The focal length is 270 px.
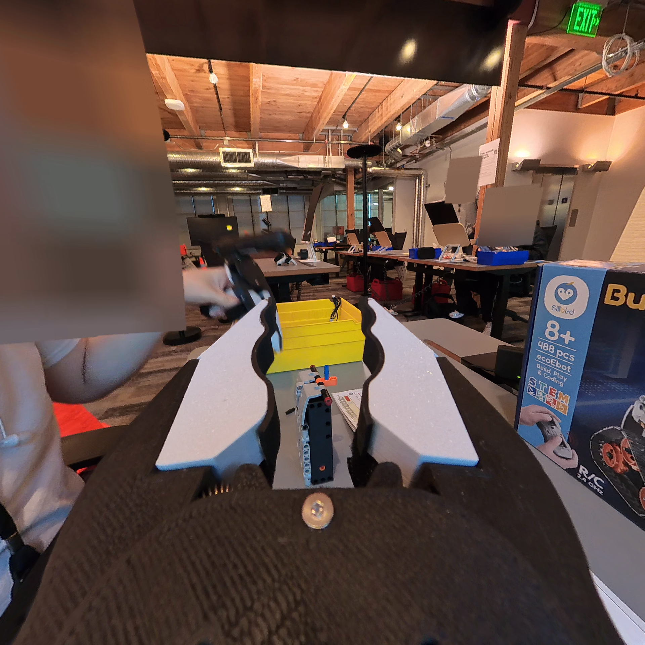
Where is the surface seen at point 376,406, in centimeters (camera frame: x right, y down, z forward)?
(1.5, 2.3, 7.5)

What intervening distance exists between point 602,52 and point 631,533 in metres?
5.156

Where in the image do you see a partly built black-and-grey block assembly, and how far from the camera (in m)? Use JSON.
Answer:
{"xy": [314, 436], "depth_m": 0.283}

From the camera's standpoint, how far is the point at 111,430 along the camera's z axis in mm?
536

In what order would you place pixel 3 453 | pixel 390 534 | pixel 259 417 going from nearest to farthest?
pixel 390 534 < pixel 259 417 < pixel 3 453

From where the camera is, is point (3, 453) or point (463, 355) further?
point (463, 355)

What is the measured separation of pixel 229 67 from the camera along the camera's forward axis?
13.016 feet

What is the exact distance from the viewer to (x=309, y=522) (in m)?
0.051

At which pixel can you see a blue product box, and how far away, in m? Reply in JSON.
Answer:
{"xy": [575, 366], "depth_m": 0.275}

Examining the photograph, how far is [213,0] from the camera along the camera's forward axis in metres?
2.107

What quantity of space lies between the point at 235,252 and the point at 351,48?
9.911 ft

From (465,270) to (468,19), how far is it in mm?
2390

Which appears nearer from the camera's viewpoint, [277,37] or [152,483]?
[152,483]

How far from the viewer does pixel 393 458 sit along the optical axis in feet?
0.222

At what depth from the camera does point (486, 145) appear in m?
3.062

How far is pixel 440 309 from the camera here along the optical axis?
10.130 feet

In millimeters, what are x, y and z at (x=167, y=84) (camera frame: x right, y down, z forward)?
(-2130, -3262, 3709)

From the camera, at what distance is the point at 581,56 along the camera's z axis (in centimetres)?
369.8

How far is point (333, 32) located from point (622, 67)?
129.15 inches
